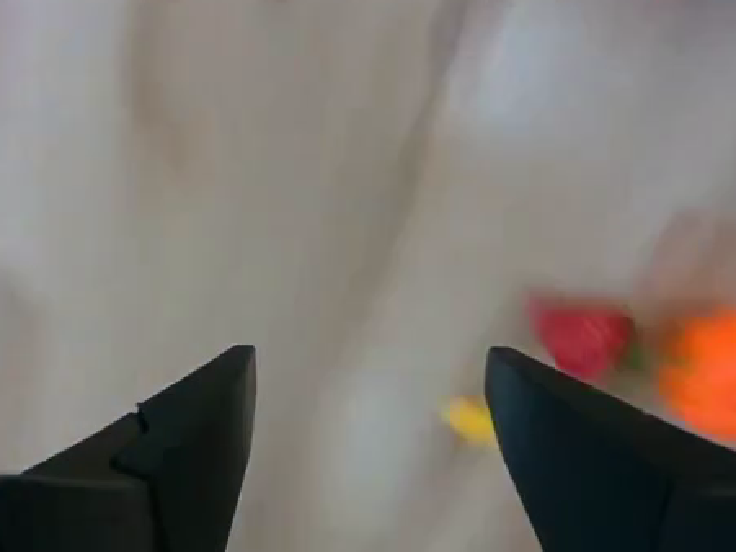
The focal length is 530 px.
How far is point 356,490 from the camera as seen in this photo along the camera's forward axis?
10.24 inches

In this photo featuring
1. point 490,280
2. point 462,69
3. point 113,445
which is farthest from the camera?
point 490,280

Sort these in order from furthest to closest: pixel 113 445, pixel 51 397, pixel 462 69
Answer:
pixel 51 397, pixel 462 69, pixel 113 445

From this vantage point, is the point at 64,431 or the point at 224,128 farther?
the point at 64,431

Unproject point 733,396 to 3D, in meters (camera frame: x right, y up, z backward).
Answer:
(0.129, -0.042, -0.196)

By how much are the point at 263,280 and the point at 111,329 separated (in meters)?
0.08

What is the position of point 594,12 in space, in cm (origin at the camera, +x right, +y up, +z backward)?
(7.9, 9.2, -19.1)

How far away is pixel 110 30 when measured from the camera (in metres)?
0.20

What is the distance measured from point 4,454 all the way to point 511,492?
26.4 centimetres

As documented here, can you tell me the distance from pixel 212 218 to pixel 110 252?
0.05 metres

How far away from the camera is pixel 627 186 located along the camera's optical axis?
0.21m

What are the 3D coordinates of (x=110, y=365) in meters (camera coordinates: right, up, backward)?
(-0.125, -0.043, -0.246)

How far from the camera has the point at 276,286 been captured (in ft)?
0.75

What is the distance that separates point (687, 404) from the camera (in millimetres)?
212

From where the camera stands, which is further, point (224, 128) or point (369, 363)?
point (369, 363)

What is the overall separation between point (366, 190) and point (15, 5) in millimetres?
158

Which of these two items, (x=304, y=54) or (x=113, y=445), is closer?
(x=113, y=445)

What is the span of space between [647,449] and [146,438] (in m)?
0.06

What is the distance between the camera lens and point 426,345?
9.19 inches

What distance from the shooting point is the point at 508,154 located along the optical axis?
20.7cm

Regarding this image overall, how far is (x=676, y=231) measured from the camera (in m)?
0.21

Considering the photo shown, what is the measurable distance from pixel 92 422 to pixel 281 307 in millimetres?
121

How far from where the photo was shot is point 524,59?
0.20 meters
